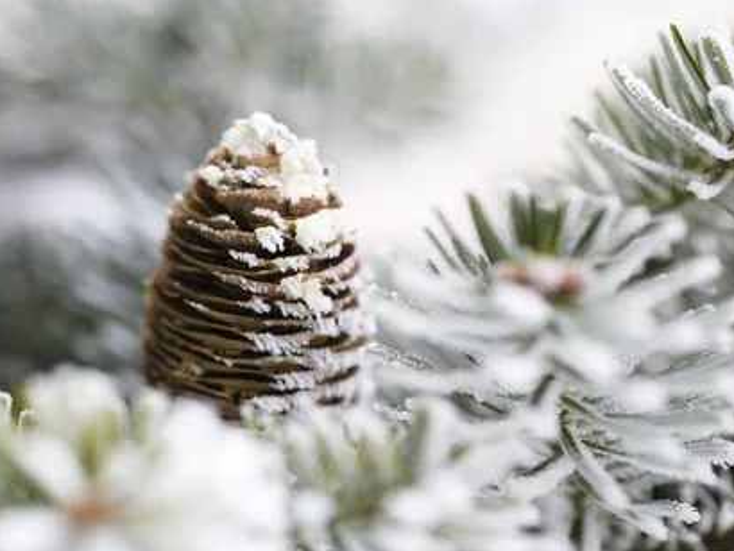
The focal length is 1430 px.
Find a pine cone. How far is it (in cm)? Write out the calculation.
Position in the image: (258, 281)
Edge pixels: (258, 113), (258, 406)
Size in the image = 406 - 113 = 293 px
Real size ≈ 5.2 cm
Depth = focal length × real size / size in the image = 1430 × 5.2 / 293 = 25.4 cm
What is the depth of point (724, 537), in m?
0.267
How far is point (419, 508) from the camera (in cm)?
19.4
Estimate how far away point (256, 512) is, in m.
0.185
